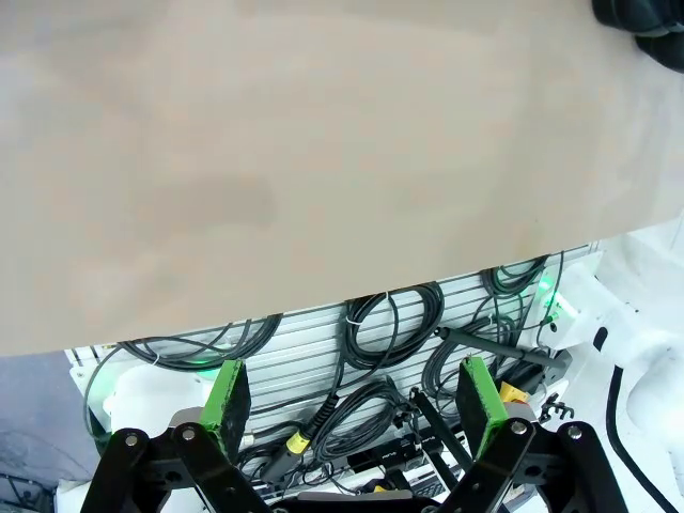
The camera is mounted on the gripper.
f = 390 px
Q: Work out how far the spot at pixel (x=539, y=350) is from the camera's viewpoint.
A: Around 34.0 inches.
Q: Estimate the depth separation of the spot at pixel (x=428, y=304) relative to the spot at pixel (x=237, y=183).
A: Just about 13.8 inches.
Q: Which is nearest the camera out of the spot at pixel (x=35, y=440) and the spot at pixel (x=449, y=268)?
A: The spot at pixel (x=449, y=268) is closer.
